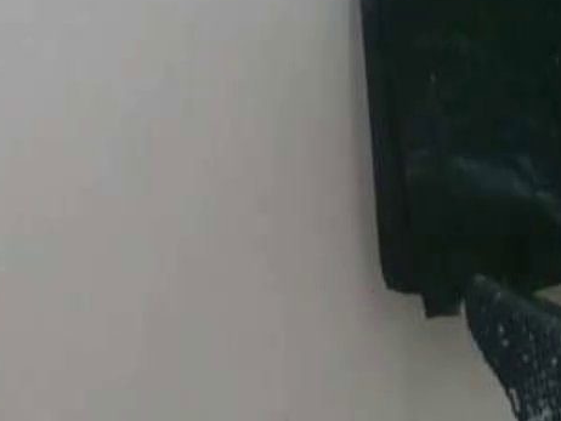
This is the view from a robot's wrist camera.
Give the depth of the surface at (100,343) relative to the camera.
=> 49.5 centimetres from the camera.
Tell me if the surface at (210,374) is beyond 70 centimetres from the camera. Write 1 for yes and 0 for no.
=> 0
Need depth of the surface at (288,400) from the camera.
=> I'd say 52.0 centimetres.
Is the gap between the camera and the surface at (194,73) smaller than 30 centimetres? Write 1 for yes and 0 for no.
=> 0
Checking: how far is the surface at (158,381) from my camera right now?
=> It's roughly 50.5 centimetres from the lens.
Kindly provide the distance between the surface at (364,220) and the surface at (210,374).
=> About 16.3 centimetres apart.
